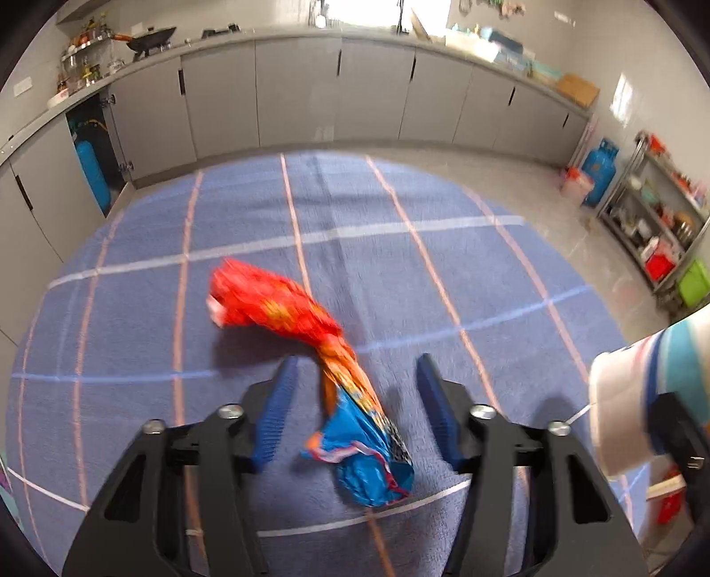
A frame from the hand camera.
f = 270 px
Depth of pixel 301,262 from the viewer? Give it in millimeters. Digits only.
185

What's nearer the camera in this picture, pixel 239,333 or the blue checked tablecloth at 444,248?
pixel 239,333

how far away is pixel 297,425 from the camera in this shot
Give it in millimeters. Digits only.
125

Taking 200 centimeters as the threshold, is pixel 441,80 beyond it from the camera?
no

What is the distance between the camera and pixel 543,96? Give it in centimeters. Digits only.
133.3

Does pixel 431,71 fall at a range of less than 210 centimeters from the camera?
yes

